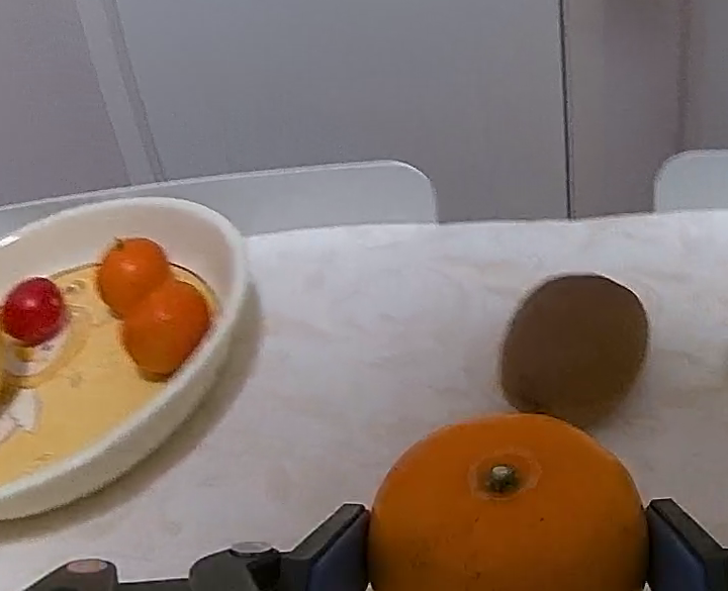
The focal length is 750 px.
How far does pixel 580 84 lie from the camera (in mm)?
1170

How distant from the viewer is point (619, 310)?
9.82 inches

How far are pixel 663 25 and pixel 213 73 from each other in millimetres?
760

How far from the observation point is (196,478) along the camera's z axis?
0.866 feet

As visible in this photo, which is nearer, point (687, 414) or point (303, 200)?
point (687, 414)

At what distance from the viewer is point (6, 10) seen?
103.6 cm

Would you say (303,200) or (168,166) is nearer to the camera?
(303,200)

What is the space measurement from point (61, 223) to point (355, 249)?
16.3cm

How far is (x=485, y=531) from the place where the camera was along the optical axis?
0.119m

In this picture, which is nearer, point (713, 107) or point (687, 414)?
point (687, 414)

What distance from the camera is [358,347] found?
30.6 centimetres

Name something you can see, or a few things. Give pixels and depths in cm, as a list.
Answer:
- kiwi (574, 346): 23.9 cm
- cream bowl (222, 265): 33.4 cm

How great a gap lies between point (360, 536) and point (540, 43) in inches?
44.88

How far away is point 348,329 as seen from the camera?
317 millimetres

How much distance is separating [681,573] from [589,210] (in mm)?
1275

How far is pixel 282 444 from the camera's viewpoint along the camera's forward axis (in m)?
0.270

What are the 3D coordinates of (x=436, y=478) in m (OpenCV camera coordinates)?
(0.012, 0.032, 0.129)

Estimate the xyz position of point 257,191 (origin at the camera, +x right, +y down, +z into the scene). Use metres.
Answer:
(-0.054, -0.051, 0.370)
